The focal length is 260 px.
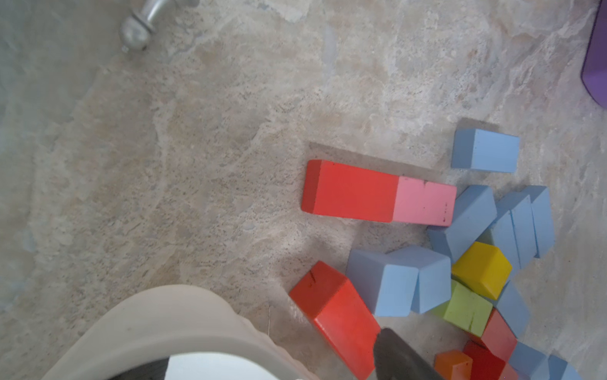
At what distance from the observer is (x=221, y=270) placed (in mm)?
132

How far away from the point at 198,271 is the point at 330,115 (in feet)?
0.363

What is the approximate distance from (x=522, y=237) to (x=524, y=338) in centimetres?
13.6

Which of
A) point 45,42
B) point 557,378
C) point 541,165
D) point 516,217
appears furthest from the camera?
point 557,378

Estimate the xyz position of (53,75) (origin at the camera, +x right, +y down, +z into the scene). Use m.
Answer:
(-0.100, -0.043, 0.091)

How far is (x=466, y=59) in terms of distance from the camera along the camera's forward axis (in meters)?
0.212

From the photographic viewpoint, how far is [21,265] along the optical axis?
9.1cm

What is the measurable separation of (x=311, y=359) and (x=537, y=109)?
291mm

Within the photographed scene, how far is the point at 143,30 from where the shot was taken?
3.86 inches

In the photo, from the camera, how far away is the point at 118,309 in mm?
108

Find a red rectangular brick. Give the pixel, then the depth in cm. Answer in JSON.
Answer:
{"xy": [337, 324], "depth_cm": 13.9}

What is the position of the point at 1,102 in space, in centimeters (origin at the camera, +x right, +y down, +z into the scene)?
(-11.4, -3.1, 8.4)

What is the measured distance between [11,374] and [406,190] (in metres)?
0.216

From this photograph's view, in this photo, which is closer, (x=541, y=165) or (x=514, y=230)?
(x=514, y=230)

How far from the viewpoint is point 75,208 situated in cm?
9.8

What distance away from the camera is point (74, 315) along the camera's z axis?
0.331 ft

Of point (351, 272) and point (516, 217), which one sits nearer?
point (351, 272)

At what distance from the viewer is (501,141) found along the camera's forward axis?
0.218 metres
